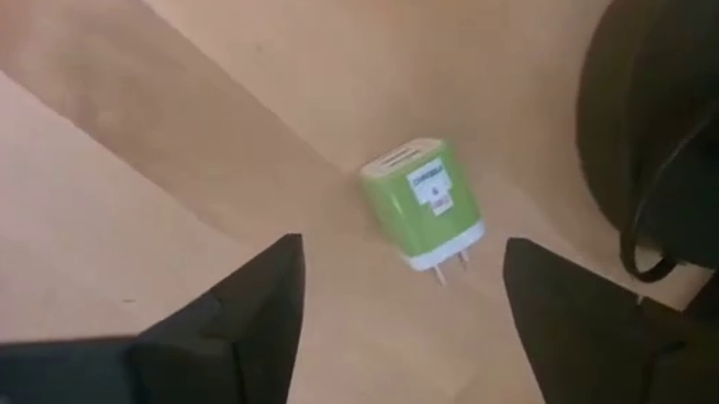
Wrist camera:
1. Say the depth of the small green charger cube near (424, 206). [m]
Around 0.161 m.
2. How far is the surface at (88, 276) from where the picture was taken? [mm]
Somewhere near 166 mm.
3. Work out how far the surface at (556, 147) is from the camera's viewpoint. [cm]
About 20.1 cm from the camera.
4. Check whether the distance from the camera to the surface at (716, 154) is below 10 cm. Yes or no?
no
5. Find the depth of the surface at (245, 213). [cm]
Close to 17.5 cm.
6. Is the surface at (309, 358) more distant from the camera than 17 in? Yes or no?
no
